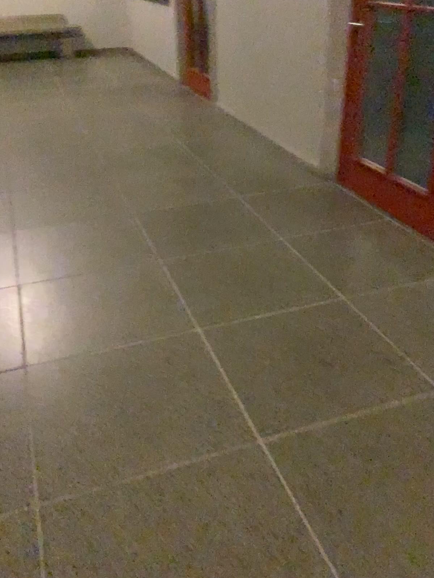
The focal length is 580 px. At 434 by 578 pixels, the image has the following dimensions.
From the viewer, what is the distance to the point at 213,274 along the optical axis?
9.19 feet

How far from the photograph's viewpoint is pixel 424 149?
9.68 feet

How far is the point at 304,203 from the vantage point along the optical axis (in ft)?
11.7

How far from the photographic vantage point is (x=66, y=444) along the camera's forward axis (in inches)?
73.0

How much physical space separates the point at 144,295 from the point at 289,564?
1.45 meters

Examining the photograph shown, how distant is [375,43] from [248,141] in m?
1.71

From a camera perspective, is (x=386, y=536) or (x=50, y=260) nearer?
(x=386, y=536)

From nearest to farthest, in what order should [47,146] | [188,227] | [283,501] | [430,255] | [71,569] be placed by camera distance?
[71,569] → [283,501] → [430,255] → [188,227] → [47,146]

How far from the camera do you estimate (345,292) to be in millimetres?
2615

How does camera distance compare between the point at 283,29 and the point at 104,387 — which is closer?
the point at 104,387

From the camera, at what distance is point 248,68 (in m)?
4.73

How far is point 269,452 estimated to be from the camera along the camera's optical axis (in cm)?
180

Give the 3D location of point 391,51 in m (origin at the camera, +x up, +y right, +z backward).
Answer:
(1.26, 0.93, -3.01)

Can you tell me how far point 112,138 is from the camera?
16.0 ft

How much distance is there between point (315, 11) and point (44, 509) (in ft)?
10.8

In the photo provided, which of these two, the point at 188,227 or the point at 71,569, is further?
the point at 188,227

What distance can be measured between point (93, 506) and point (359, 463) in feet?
2.60

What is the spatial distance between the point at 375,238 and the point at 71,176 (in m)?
2.21

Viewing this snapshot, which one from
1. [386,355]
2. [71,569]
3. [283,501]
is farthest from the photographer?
[386,355]

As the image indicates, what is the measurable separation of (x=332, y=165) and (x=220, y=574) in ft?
9.76

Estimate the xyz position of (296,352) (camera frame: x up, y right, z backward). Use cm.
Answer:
(-25, 31, -224)

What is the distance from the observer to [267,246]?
3.04 m

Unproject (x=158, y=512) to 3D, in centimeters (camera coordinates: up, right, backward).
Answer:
(-62, -16, -162)
